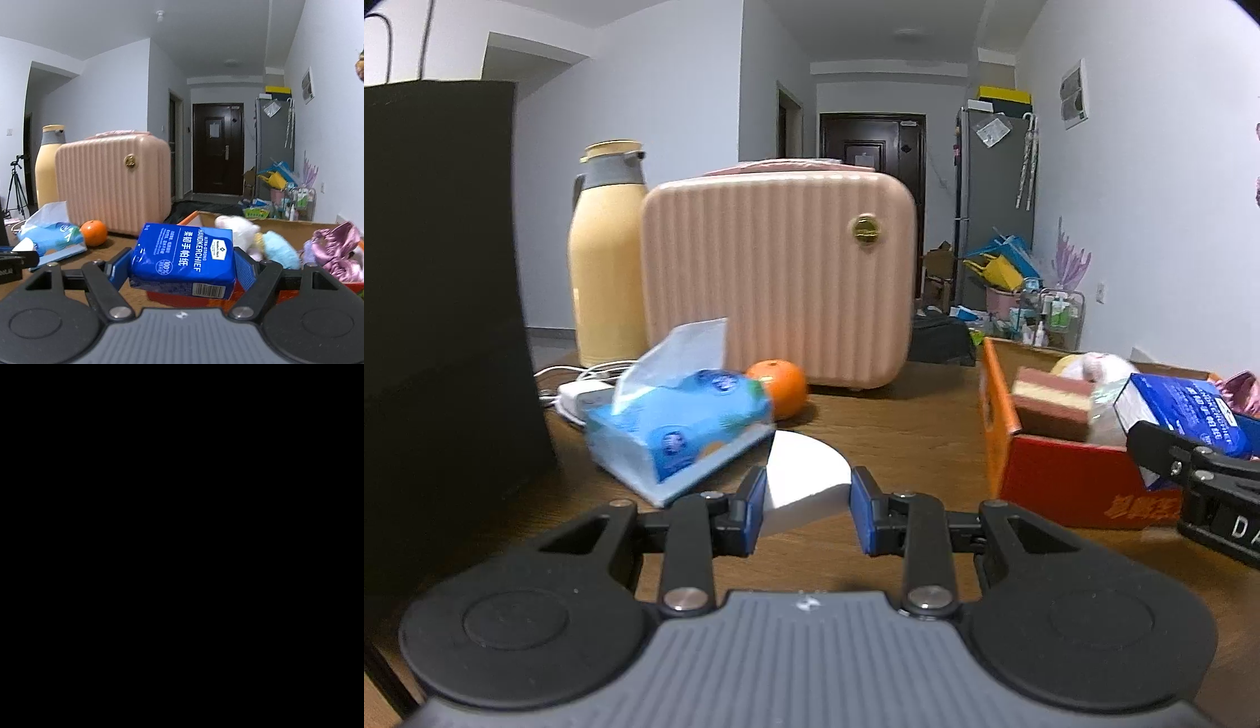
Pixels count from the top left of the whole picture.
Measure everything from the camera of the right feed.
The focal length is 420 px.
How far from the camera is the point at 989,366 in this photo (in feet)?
1.206

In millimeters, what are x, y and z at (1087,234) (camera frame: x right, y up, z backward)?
(1377, 692, -1662)

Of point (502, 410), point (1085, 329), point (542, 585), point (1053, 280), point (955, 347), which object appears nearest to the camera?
point (542, 585)

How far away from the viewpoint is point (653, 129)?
7.937 ft

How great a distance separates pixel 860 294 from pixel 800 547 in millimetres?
257

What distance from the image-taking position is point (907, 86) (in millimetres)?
3755

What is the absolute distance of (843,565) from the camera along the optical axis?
236mm

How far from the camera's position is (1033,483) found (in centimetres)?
24.2

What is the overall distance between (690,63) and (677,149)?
656mm

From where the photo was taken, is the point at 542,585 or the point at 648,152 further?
the point at 648,152

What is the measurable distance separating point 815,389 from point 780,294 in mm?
119

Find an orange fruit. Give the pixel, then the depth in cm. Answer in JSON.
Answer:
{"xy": [779, 387], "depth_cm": 38.7}

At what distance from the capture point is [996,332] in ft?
8.015

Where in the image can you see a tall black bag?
(443,291)

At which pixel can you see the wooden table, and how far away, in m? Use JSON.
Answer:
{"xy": [895, 426], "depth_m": 0.401}

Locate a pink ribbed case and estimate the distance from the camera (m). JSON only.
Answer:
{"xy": [779, 280], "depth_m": 0.425}

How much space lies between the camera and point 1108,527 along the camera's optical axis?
0.234m

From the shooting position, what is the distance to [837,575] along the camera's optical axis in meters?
0.228

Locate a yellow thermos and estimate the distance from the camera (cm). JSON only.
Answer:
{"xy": [604, 263], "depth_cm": 47.5}

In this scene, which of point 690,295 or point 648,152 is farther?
point 648,152

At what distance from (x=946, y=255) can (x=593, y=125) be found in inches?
133.30

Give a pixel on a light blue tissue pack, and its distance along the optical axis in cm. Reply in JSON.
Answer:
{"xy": [677, 426], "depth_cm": 28.5}

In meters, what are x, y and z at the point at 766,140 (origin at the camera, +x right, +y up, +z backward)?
(-0.327, 1.789, -2.840)
